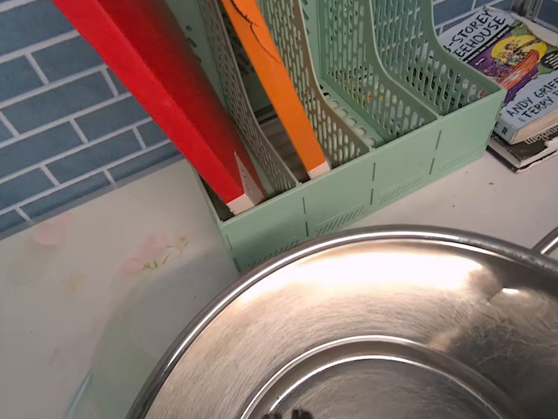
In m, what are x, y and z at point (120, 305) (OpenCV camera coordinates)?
(-0.170, 0.097, 0.396)

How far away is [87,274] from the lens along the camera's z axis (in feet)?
1.40

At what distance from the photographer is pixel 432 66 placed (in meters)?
0.45

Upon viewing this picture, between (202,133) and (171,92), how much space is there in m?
0.04

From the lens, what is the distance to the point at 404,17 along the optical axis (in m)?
0.46

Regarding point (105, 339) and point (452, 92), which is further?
point (452, 92)

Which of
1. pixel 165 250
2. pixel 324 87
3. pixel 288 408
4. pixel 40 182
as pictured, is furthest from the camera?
pixel 324 87

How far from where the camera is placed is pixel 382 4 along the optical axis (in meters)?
0.49

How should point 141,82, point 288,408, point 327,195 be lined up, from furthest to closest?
point 327,195
point 288,408
point 141,82

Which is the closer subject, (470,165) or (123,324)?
(123,324)

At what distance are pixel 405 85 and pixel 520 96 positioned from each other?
14.5 centimetres

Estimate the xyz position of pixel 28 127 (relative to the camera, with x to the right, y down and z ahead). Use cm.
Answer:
(-30.2, -9.3, 44.6)

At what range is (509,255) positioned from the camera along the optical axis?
0.18 m

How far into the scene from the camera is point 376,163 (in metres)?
0.36

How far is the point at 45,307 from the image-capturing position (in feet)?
1.34

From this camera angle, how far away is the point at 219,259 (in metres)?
0.41

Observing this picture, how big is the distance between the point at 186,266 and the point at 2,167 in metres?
0.27

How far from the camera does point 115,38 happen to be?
0.698ft

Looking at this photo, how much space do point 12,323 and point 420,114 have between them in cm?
49.2

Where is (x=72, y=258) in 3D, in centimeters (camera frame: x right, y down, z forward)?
(-25.0, 5.5, 44.5)

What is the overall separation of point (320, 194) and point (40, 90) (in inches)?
13.54

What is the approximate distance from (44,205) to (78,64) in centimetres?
20.3

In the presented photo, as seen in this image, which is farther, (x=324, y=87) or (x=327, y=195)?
(x=324, y=87)
